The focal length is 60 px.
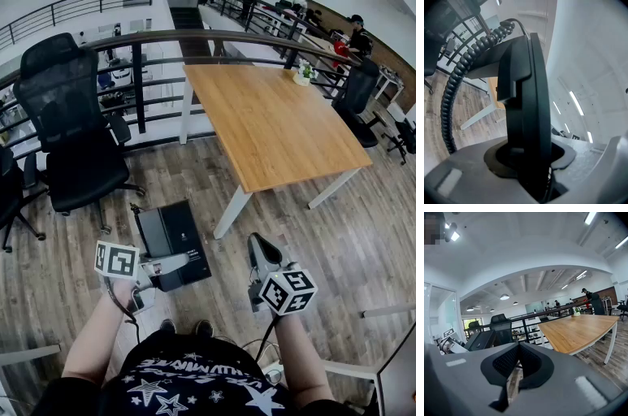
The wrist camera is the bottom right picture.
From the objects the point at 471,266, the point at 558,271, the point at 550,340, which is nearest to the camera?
the point at 550,340

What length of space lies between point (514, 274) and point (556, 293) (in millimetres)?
5736

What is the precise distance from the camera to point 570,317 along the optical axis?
1175 mm

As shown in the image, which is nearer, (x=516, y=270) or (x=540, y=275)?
(x=516, y=270)

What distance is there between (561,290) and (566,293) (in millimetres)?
653

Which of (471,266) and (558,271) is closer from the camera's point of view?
(471,266)

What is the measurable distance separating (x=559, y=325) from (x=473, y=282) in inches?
99.60

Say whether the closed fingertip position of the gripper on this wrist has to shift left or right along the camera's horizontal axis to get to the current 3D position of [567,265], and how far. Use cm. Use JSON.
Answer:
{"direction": "right", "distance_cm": 128.0}

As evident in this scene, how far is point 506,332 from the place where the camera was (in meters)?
1.166

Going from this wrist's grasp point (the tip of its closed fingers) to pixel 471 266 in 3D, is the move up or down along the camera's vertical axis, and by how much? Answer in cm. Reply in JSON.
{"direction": "up", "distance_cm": 181.2}

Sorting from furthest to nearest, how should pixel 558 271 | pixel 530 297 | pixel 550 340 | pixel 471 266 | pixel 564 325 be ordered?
pixel 530 297, pixel 558 271, pixel 471 266, pixel 564 325, pixel 550 340

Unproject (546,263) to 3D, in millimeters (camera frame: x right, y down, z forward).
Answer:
(589, -1359, 1324)

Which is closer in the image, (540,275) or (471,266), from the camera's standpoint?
(471,266)

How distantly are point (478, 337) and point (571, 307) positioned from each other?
1827 millimetres

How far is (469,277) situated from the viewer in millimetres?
1371

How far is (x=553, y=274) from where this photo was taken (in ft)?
13.166

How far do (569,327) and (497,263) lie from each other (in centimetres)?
222.2

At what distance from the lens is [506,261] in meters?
1.332

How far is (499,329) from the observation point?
1163mm

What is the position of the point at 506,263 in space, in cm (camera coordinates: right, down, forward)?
(-52.8, -143.8, 133.5)

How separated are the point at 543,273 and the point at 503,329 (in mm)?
4173

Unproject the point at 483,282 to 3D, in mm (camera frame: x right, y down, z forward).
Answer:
(-1215, -924, 1384)

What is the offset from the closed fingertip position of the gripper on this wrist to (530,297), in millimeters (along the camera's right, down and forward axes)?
(448, -1644, 5762)

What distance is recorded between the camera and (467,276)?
53.81 inches

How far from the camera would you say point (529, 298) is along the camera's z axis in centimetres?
586.7

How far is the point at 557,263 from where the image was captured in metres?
1.317

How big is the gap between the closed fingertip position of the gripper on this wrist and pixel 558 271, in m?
5.230
